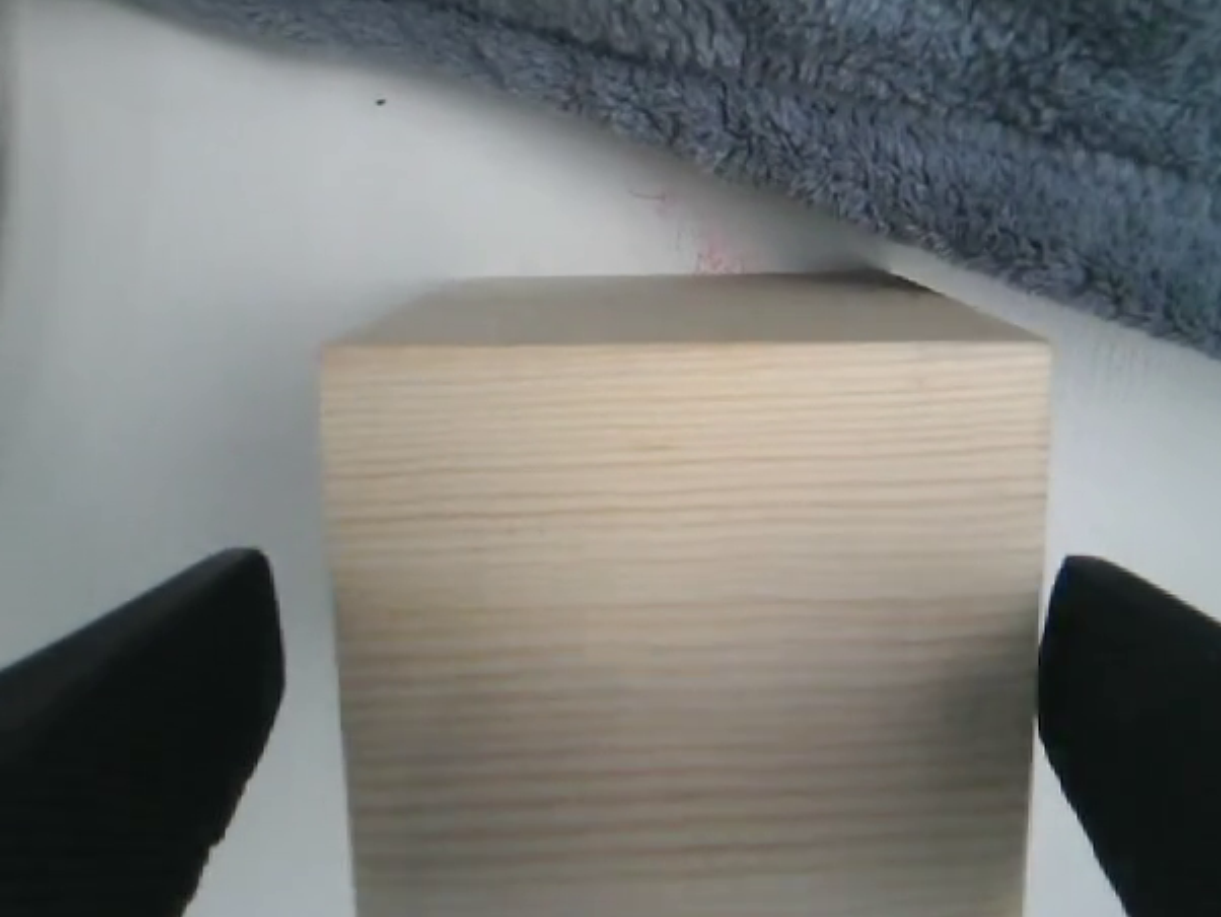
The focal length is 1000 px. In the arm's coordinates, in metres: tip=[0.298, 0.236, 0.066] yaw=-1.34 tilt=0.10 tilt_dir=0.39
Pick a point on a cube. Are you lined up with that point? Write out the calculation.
Cube: at (686, 603)
Spot straight below the gripper: (661, 680)
Offset right in the image ≈ 0.002 m
Offset up in the image ≈ 0.014 m
Image right, in the arm's axes = (cos(yaw), sin(yaw)) = (cos(-1.34), sin(-1.34)) = (0.229, -0.973)
Image up, in the arm's axes = (-sin(yaw), cos(yaw)) = (0.973, 0.229)
Move = offset right · image right + offset up · image up = 0.002 · (0.229, -0.973) + 0.014 · (0.973, 0.229) = (0.014, 0.001) m
Target = tip + move = (0.298, 0.236) + (0.014, 0.001) = (0.312, 0.237) m
Length of the move = √(0.014² + 0.001²) = 0.014 m
Lined up (within 0.02 m)? 0.014 < 0.02, so yes
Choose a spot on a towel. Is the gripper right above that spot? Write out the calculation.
Towel: at (915, 96)
Spot straight below the gripper: (661, 680)
Offset right in the image ≈ 0.033 m
Offset up in the image ≈ 0.069 m
Image right, in the arm's axes = (cos(yaw), sin(yaw)) = (cos(-1.34), sin(-1.34)) = (0.229, -0.973)
Image up, in the arm's axes = (-sin(yaw), cos(yaw)) = (0.973, 0.229)
Move = offset right · image right + offset up · image up = 0.033 · (0.229, -0.973) + 0.069 · (0.973, 0.229) = (0.075, -0.016) m
Target = tip + move = (0.298, 0.236) + (0.075, -0.016) = (0.373, 0.220) m
Length of the move = √(0.075² + (-0.016)²) = 0.077 m
Lined up (within 0.02 m)? 0.077 ≥ 0.02, so no
